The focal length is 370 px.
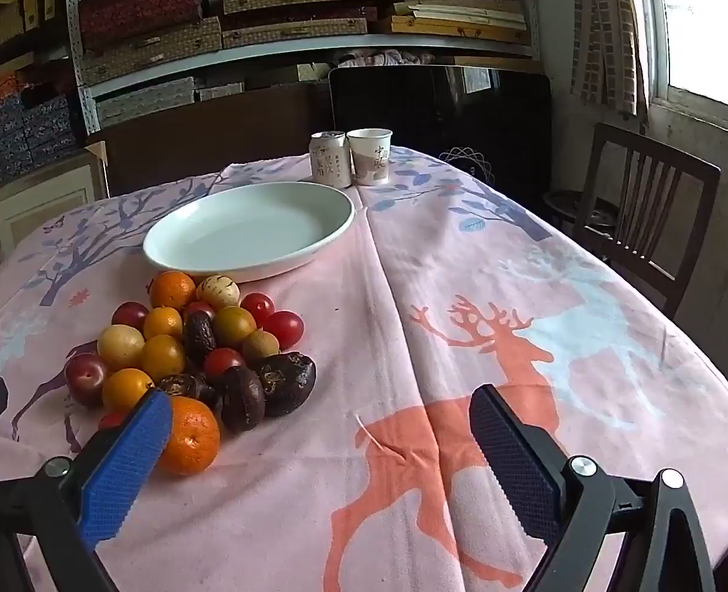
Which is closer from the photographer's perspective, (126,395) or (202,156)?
(126,395)

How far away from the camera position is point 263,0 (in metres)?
0.94

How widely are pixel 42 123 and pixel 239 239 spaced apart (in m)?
1.39

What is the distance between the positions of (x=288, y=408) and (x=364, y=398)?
0.164ft

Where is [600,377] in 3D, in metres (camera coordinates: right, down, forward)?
(0.180, 0.061, 0.232)

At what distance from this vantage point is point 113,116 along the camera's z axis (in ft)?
3.38

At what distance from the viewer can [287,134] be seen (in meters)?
1.22

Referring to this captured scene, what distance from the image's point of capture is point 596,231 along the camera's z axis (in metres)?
0.82

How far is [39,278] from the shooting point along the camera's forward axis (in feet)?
1.28

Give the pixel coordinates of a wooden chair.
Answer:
(644, 219)

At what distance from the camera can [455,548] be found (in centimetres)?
14.9

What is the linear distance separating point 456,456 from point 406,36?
1.47 metres

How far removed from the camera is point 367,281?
0.35 metres

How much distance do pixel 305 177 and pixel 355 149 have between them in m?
0.12

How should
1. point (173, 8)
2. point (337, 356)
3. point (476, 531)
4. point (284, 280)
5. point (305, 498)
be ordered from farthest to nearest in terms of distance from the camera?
point (173, 8), point (284, 280), point (337, 356), point (305, 498), point (476, 531)

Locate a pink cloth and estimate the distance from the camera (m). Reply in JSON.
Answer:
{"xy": [470, 327], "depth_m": 0.292}

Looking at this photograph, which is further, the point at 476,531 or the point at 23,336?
the point at 23,336

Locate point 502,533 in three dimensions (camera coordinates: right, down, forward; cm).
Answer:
(7.5, 12.2, 15.3)

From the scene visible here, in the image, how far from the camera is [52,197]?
3.231ft
